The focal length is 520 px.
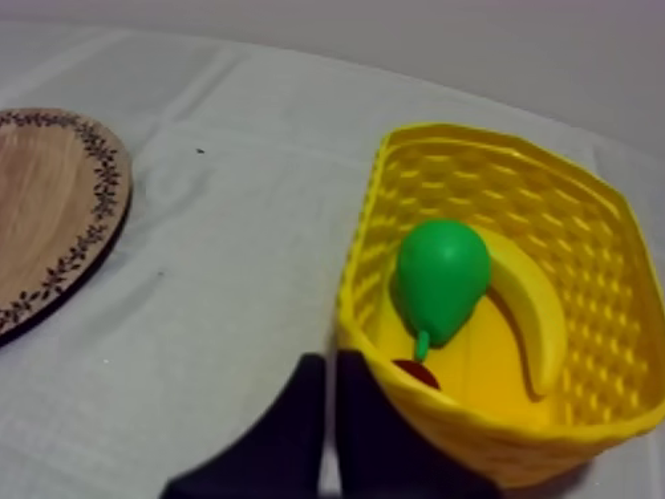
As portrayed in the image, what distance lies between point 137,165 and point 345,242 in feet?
0.65

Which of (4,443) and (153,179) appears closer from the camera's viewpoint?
(4,443)

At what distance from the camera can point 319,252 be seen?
386 mm

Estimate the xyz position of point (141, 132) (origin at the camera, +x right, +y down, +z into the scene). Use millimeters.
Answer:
(-186, -114, 468)

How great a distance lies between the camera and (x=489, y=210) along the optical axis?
36.8 cm

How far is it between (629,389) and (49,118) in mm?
541

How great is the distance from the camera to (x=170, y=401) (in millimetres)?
283

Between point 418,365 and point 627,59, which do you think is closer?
point 418,365

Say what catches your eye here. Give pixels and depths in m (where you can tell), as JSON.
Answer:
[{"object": "small red fruit", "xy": [421, 373]}, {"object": "green pear", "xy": [441, 279], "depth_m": 0.317}, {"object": "banana", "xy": [530, 312], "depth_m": 0.335}]

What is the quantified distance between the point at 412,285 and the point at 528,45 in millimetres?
418

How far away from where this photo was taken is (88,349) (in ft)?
0.97

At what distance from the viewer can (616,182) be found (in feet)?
1.76

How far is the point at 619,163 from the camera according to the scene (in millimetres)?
569

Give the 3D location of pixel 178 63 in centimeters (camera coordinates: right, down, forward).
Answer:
(-18.8, -22.5, 57.8)

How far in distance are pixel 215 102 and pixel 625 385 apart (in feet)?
1.50

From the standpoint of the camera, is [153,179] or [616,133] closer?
[153,179]

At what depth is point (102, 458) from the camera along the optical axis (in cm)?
24.9

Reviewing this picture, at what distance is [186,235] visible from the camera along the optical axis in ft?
1.24
